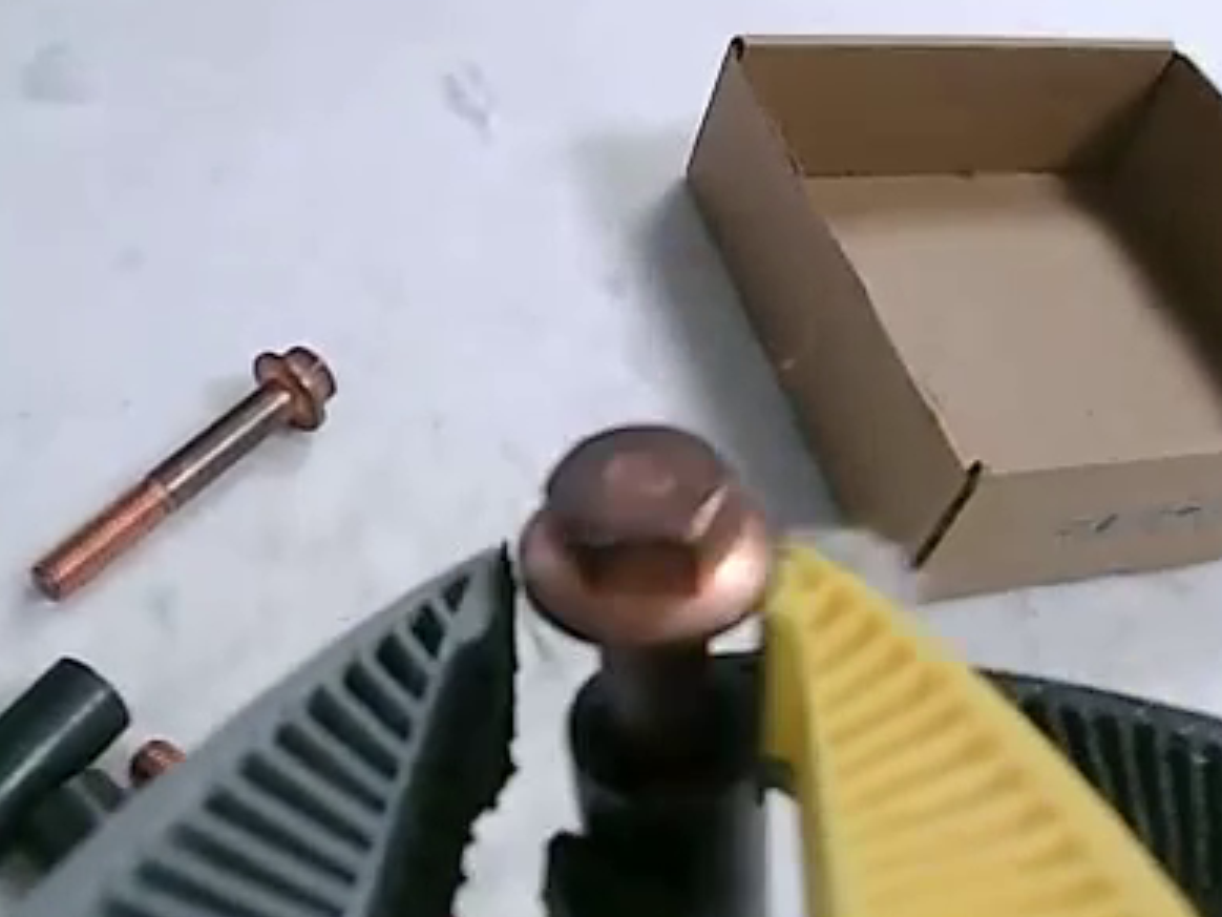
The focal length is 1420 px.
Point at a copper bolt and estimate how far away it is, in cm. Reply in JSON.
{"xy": [294, 382], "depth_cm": 28.5}
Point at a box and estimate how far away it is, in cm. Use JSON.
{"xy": [1072, 341], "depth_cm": 36.4}
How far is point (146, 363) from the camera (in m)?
0.30
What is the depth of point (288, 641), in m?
0.27
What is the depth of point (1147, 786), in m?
0.12
